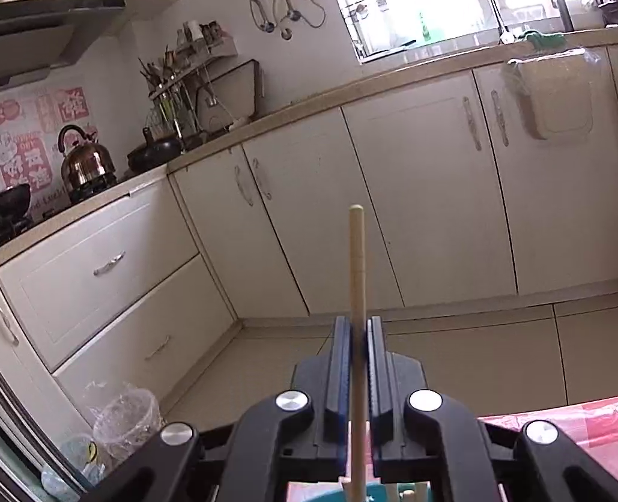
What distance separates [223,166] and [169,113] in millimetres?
725

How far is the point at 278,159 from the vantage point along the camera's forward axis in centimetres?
111.1

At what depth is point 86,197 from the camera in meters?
1.20

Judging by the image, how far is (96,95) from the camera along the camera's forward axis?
1.55 meters

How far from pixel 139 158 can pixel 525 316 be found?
1.56 meters

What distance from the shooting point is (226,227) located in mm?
1334

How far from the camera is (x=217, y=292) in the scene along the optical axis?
148.7 cm

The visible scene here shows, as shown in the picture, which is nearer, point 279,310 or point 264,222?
point 264,222

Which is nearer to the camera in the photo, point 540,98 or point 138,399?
point 540,98

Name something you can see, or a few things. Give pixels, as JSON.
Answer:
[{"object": "wooden chopstick", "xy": [357, 269]}]

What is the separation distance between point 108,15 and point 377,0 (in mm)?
1151

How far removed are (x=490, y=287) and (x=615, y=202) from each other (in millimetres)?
454

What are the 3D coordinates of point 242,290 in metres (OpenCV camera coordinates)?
(-0.265, 0.156, 1.457)

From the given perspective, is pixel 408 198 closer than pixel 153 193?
Yes

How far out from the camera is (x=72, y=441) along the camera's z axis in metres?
0.77

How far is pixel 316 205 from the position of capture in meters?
1.13

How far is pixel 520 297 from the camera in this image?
0.98m

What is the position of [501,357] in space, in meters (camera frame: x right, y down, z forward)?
(0.518, 0.300, 0.885)
